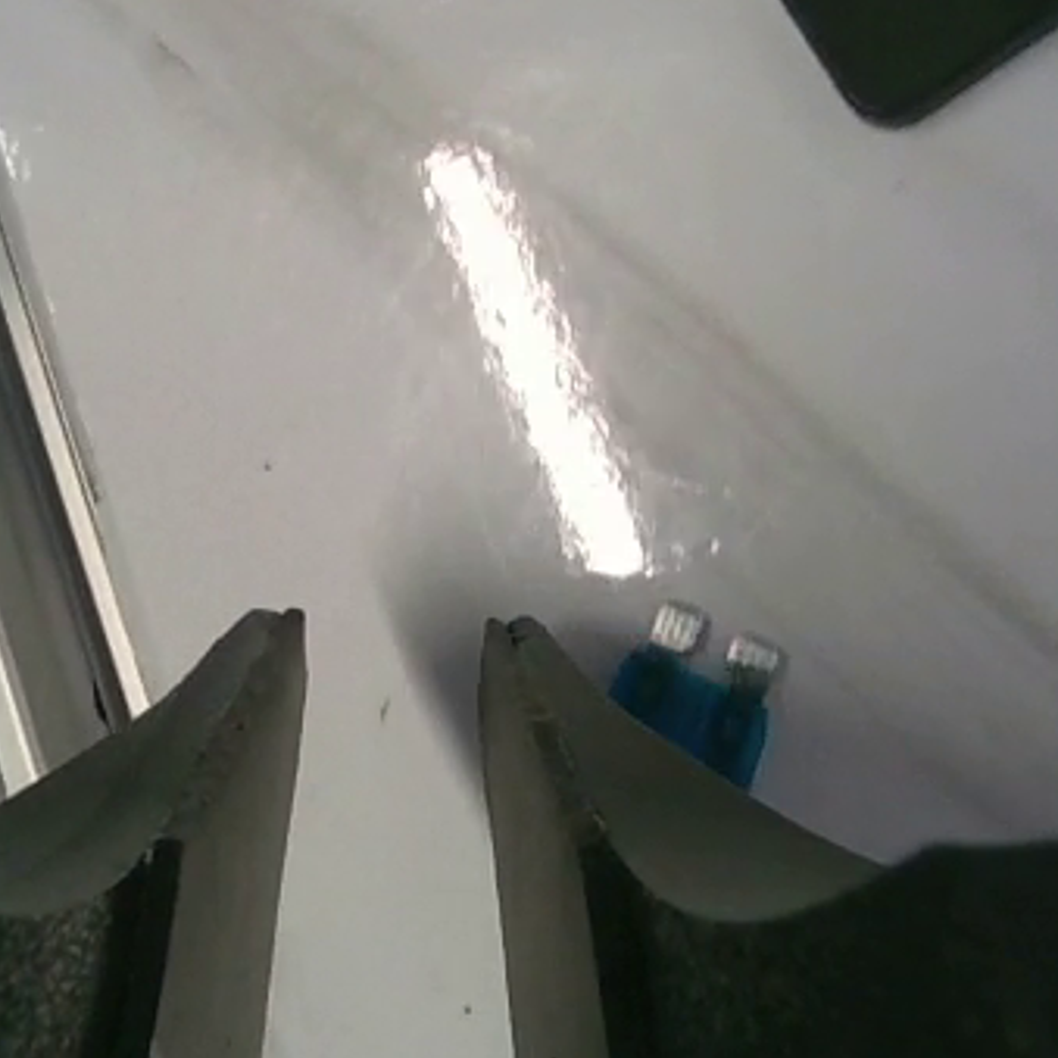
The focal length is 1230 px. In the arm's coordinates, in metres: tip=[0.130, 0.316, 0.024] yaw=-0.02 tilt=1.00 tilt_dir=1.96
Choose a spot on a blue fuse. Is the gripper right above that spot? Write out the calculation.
Blue fuse: at (713, 719)
Spot straight below the gripper: (432, 629)
Gap right in the picture: about 0.039 m
Gap up in the picture: about -0.008 m
Picture right, in the arm's axes = (cos(yaw), sin(yaw)) = (cos(-0.02), sin(-0.02)) = (1.000, -0.020)
Picture up, in the arm's axes = (-sin(yaw), cos(yaw)) = (0.020, 1.000)
Move = gap right * picture right + gap up * picture up = 0.039 * (1.000, -0.020) + (-0.008) * (0.020, 1.000) = (0.039, -0.009) m
New position = tip + move = (0.130, 0.316) + (0.039, -0.009) = (0.169, 0.307) m
Length of the move = sqrt(0.039^2 + (-0.009)^2) = 0.040 m
Lined up (within 0.02 m)? 0.040 >= 0.02, so no
